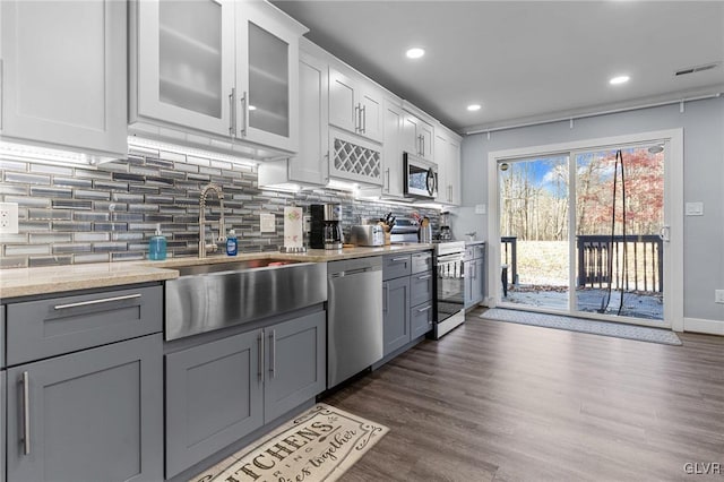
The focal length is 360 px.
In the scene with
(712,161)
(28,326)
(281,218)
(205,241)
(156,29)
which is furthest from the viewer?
(712,161)

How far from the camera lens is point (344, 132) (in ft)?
9.43

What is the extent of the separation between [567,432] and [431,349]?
1.45 meters

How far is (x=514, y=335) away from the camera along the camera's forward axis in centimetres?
365

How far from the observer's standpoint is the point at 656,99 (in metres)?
3.89

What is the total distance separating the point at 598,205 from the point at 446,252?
222 centimetres

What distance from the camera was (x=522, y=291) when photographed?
531 cm

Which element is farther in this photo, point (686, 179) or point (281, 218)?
point (686, 179)

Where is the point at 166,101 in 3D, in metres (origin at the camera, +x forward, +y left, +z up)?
(1.65, 0.90, 0.65)

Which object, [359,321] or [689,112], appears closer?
[359,321]

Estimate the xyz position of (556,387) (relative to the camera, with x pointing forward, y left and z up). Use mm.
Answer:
(2436, -1324, -1000)

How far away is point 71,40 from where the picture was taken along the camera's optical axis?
1402 millimetres

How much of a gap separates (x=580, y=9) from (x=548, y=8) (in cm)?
23

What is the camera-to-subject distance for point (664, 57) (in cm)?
304

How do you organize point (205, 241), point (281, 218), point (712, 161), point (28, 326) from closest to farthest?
point (28, 326) < point (205, 241) < point (281, 218) < point (712, 161)

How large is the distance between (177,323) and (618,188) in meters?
4.86

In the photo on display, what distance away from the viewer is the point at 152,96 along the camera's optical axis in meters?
1.58

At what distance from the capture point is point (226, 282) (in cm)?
159

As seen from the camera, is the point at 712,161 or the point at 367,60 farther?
the point at 712,161

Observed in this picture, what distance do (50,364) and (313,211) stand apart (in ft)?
6.62

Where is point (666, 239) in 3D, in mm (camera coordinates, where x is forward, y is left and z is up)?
(3885, -3319, 18)

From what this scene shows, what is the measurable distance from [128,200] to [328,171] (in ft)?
4.32

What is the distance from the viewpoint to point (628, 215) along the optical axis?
4.23 metres
